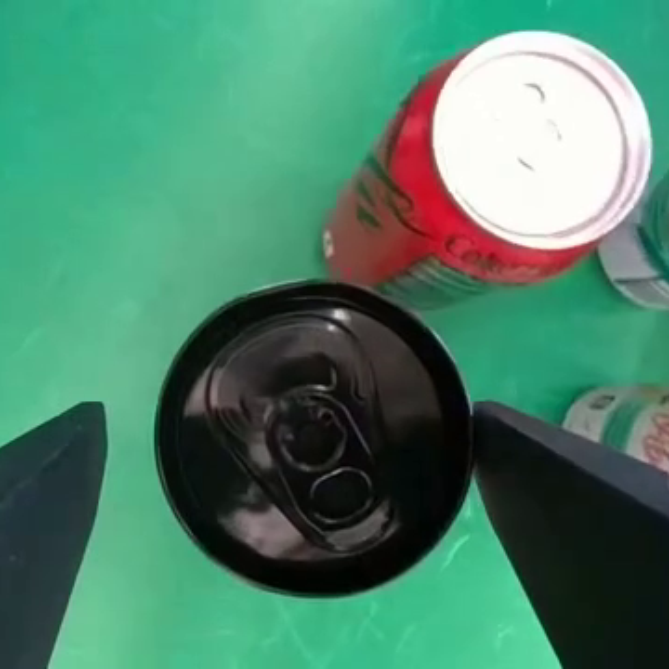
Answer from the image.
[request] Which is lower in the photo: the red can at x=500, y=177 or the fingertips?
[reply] In the photo, the fingertips appear lower than the red can at x=500, y=177.
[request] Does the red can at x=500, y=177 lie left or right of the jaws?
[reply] Right, no doubt.
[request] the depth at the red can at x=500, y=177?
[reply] Looks like 5.8in.
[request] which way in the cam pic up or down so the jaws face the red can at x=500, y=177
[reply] Move the hand up.
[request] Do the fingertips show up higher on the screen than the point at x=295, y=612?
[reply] Yes.
